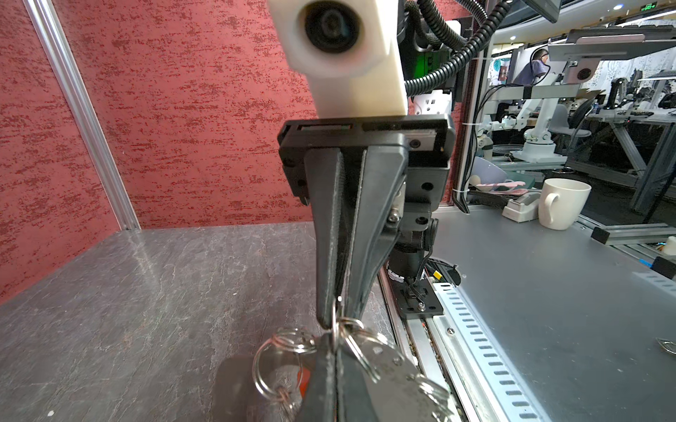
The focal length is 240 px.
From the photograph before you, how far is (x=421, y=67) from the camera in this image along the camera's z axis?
20.2 cm

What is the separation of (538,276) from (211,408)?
1.841 ft

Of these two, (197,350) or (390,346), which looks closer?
(390,346)

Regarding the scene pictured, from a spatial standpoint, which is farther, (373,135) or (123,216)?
(123,216)

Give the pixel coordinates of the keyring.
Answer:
[282, 359]

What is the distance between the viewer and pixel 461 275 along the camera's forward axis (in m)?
0.457

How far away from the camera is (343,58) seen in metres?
0.083

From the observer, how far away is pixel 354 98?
4.89 inches

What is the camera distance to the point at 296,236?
0.620 meters

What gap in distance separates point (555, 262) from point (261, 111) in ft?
2.438

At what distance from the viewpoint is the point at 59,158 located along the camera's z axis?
0.570 metres

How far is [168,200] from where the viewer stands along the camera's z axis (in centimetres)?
73.0

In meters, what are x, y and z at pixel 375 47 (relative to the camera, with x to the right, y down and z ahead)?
(0.013, -0.049, 0.077)

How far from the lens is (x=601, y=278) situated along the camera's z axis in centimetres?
43.2

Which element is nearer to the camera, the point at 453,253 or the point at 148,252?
the point at 453,253

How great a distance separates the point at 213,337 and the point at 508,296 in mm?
486

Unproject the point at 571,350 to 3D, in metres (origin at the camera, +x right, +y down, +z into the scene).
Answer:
(0.316, 0.176, 0.317)

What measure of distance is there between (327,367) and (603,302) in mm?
542
